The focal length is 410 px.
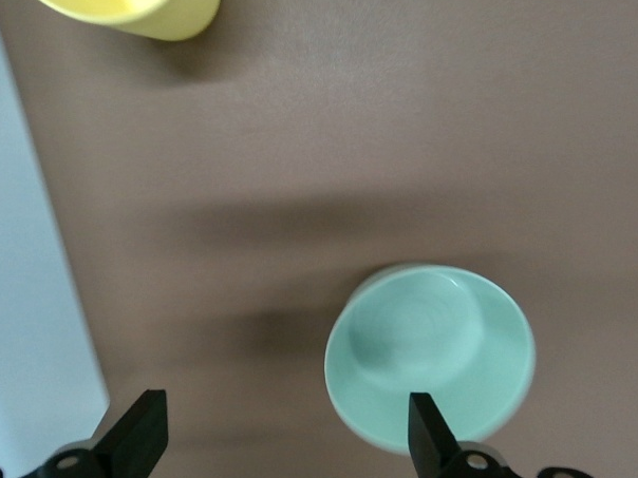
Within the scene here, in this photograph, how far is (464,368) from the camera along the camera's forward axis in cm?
28.5

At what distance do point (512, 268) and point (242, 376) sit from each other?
19.9cm

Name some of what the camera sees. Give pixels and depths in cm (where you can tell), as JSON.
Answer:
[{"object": "cup", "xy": [134, 7]}, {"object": "bowl", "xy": [429, 350], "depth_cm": 28.6}]

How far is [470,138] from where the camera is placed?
0.801 ft

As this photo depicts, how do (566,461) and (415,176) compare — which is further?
(566,461)

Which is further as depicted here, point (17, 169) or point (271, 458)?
point (271, 458)

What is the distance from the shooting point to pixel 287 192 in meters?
0.252

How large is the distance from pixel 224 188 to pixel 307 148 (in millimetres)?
56

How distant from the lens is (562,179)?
0.252 metres

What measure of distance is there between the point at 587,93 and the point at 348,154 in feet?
0.469

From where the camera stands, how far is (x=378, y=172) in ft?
0.818

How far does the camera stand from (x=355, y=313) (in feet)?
0.903

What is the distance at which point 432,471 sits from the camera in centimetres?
11.6

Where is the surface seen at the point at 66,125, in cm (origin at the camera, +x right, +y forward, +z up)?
(-14.8, 23.8, 6.7)

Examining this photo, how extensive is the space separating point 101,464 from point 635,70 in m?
0.312

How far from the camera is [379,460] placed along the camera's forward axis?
0.312 metres

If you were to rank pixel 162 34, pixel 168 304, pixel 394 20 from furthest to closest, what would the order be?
1. pixel 168 304
2. pixel 394 20
3. pixel 162 34

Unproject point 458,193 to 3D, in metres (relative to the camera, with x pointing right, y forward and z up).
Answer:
(0.086, 0.253, 0.028)
